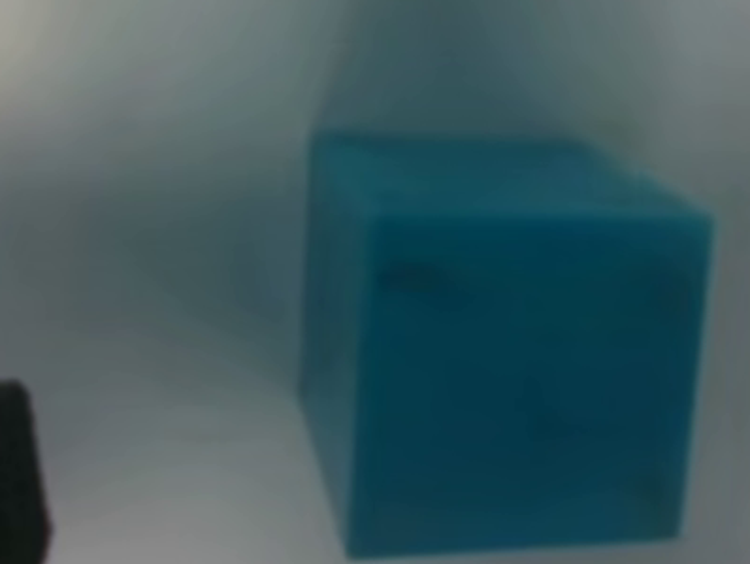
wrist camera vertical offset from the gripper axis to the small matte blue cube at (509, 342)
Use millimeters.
You need 5mm up.
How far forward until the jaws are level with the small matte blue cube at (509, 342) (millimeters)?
I'd say 6mm.
